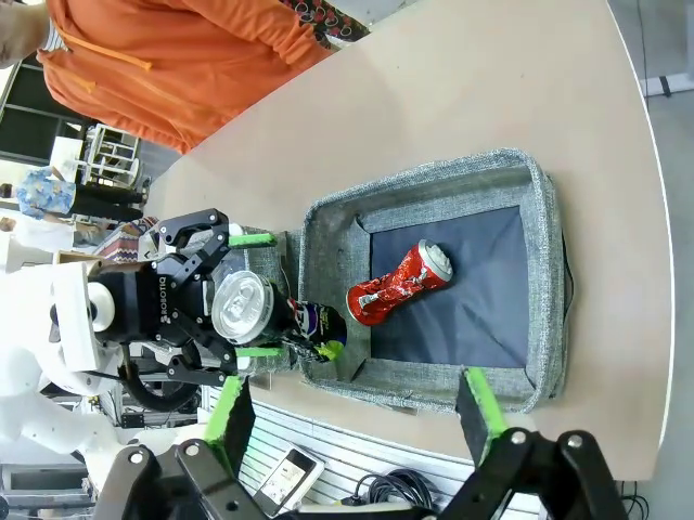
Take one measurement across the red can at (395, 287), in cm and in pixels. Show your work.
Real span ≈ 12.7 cm
Edge pixels: (353, 316), (445, 254)
Apparent span = √((445 − 353)² + (316 − 254)²) = 111 px
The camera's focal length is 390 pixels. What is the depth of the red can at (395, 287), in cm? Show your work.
Depth = focal length × real span / apparent span = 390 × 12.7 / 111 = 44.6 cm
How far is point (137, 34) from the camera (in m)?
0.587
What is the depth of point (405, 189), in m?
0.397
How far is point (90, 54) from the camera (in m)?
0.602
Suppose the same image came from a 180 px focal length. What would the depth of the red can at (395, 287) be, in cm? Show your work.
Depth = focal length × real span / apparent span = 180 × 12.7 / 111 = 20.6 cm
